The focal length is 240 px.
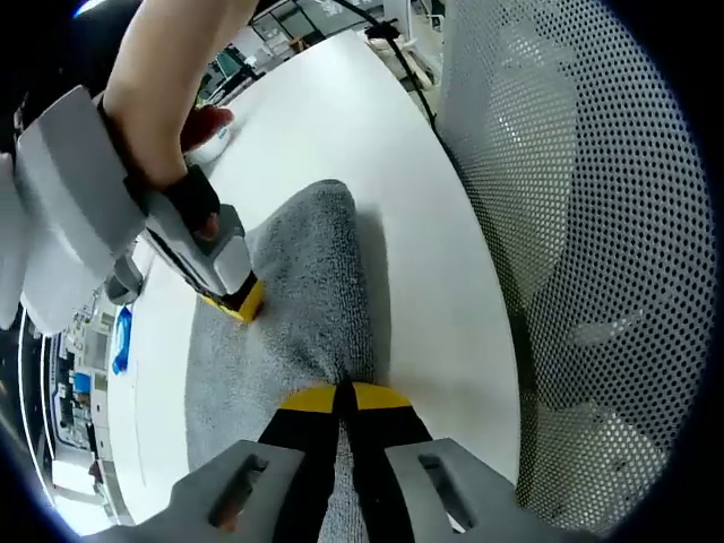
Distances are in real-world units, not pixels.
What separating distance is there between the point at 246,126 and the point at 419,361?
24.95 inches

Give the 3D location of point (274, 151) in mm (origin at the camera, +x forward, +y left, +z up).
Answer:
(303, 114, 181)

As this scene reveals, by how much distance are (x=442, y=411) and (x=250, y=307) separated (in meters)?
0.130

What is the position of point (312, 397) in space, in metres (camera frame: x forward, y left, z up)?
(0.090, 0.017, -0.051)

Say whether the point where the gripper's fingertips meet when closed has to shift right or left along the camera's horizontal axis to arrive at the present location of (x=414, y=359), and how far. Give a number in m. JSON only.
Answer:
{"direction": "right", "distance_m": 0.036}

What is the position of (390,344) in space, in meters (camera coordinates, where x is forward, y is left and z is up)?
(0.127, -0.021, -0.038)

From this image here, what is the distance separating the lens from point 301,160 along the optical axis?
0.825 feet

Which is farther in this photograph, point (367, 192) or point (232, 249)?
point (367, 192)

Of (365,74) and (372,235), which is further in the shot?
(365,74)

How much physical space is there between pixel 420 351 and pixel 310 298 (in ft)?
0.226

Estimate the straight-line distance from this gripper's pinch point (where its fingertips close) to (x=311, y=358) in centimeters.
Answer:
2.0

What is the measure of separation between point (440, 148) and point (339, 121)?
0.152 metres

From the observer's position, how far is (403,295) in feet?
0.446

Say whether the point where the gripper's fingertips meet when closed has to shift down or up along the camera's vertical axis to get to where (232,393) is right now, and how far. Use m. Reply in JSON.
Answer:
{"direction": "down", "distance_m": 0.033}

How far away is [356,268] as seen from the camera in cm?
13.9

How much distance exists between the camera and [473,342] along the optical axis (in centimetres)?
10.8

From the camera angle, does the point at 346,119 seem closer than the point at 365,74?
Yes

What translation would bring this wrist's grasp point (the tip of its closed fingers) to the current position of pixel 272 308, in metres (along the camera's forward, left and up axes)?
(0.025, 0.050, 0.029)

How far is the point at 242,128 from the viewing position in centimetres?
48.2

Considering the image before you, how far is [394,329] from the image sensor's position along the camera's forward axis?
13.0 cm

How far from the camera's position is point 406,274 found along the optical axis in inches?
5.52

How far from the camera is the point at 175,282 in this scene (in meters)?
0.303

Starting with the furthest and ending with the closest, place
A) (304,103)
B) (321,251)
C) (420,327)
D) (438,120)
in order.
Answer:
(304,103) → (438,120) → (321,251) → (420,327)

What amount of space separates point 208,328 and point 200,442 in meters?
0.109

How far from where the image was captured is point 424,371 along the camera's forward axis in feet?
0.372

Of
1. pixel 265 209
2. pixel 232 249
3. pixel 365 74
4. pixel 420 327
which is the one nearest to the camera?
pixel 232 249

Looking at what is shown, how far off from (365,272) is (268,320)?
0.231ft
